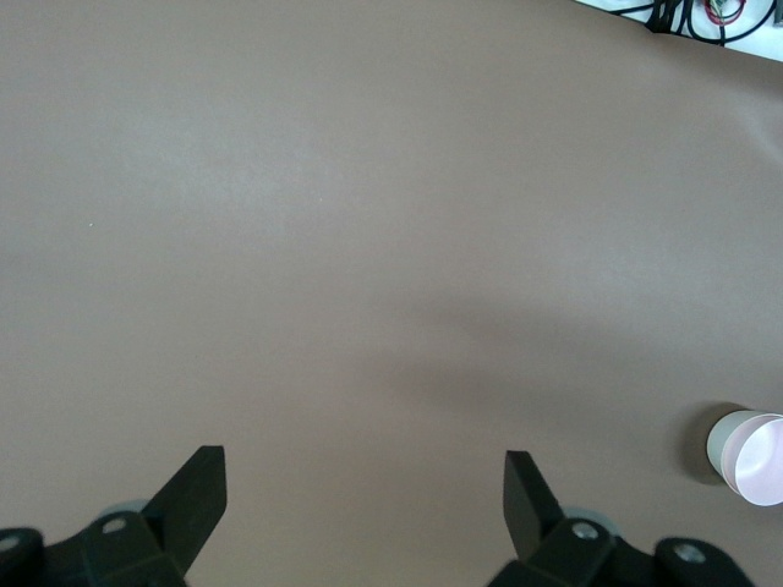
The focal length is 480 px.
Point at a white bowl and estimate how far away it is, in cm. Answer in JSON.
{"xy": [731, 442], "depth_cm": 60.8}
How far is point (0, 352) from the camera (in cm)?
60.1
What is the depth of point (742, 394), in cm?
64.8
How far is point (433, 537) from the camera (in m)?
0.65
